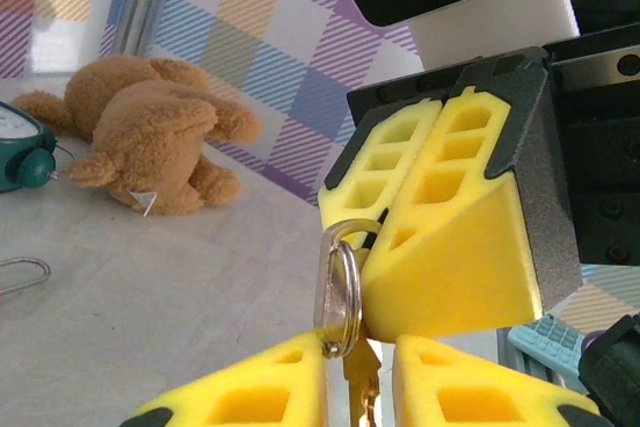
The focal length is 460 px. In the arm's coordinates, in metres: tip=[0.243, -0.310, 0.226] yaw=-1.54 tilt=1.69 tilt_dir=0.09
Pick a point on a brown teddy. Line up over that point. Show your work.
Brown teddy: at (147, 113)
Going straight down, the gripper lands at: (362, 361)
Error right in the picture ≈ -0.178 m
Error up in the picture ≈ 0.348 m
Picture right, in the arm's axes = (cos(yaw), sin(yaw)) = (cos(-1.54), sin(-1.54)) = (0.031, -1.000)
Picture up, in the arm's axes = (-sin(yaw), cos(yaw)) = (1.000, 0.031)
Move = error right × picture right + error up × picture up = -0.178 × (0.031, -1.000) + 0.348 × (1.000, 0.031) = (0.342, 0.189) m
New position = tip + move = (0.243, -0.310) + (0.342, 0.189) = (0.585, -0.121) m
Length of the move = √(0.342² + 0.189²) = 0.391 m
Lined up to begin with (within 0.02 m)? 0.391 ≥ 0.02, so no
